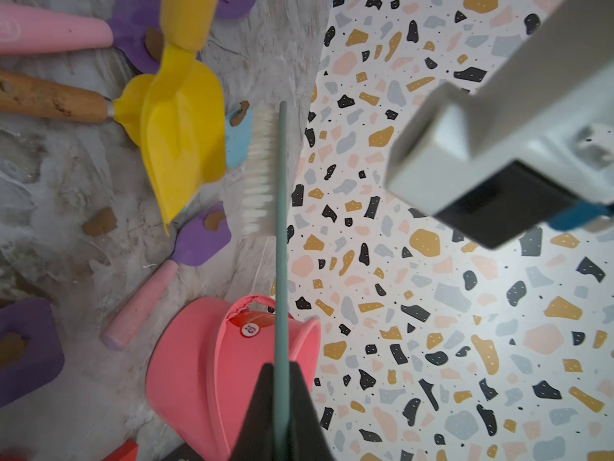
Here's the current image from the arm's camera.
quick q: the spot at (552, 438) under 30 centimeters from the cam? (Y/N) N.
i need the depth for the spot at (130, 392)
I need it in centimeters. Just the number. 29.2
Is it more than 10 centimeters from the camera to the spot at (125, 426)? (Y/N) Y.
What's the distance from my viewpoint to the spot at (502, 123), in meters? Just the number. 0.074
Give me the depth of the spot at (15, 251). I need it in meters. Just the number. 0.167
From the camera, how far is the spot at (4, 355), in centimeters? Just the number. 16.1
